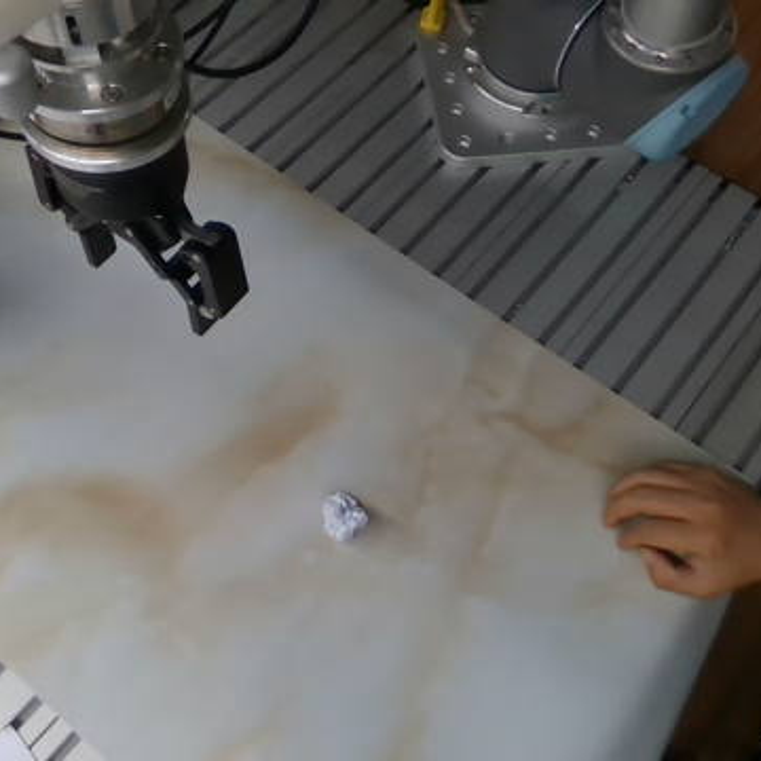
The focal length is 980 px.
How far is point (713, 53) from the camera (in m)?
0.825
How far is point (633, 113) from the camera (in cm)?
88.0
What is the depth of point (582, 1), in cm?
89.4
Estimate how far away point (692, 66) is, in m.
0.825
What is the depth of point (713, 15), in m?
0.785
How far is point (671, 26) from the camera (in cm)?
79.5
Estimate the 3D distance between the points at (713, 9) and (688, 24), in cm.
2.1
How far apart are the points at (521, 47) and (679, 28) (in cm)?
18.5
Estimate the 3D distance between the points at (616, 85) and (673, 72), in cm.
5.6
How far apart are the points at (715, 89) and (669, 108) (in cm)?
4.0
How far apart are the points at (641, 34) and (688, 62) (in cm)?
4.6
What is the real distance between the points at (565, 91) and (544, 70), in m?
0.029
